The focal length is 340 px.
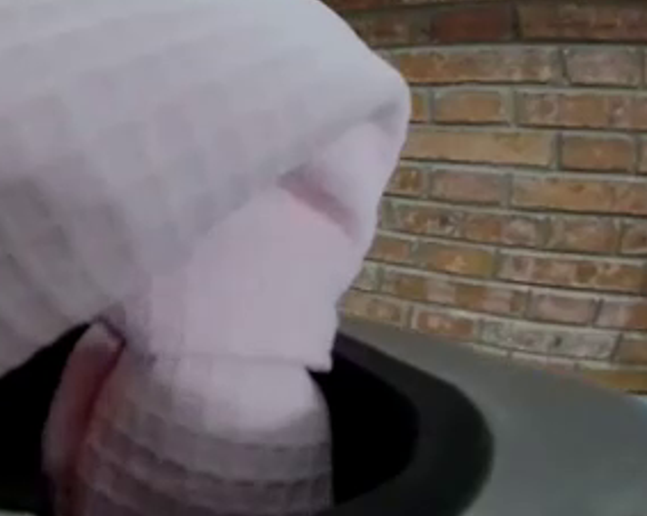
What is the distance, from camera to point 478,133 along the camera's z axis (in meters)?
0.51

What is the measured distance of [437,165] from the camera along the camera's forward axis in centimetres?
54.8

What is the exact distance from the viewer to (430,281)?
62.8 centimetres

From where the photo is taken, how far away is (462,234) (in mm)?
579

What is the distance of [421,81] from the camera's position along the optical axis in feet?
1.64

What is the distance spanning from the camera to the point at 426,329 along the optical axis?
665 millimetres

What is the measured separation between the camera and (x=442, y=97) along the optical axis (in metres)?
0.50
